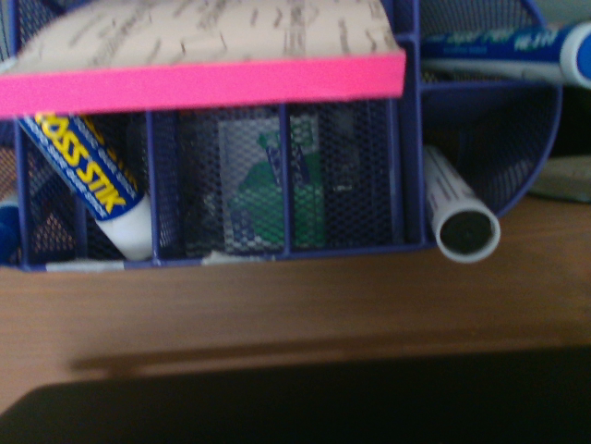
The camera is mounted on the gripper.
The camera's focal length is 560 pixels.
> What distance separates point 423,128 from the camera?
A) 268 millimetres
B) 189 millimetres
A) 268 millimetres
> the glue stick near 92,185 vs point 494,233, which is further away
A) point 494,233
B) the glue stick near 92,185
B) the glue stick near 92,185
> Give me the depth of point 166,166.
A) 407 millimetres
B) 221 millimetres
C) 750 millimetres
B) 221 millimetres
> Would you say point 311,186 or point 174,46 is farther from the camera?
A) point 311,186
B) point 174,46
A) point 311,186
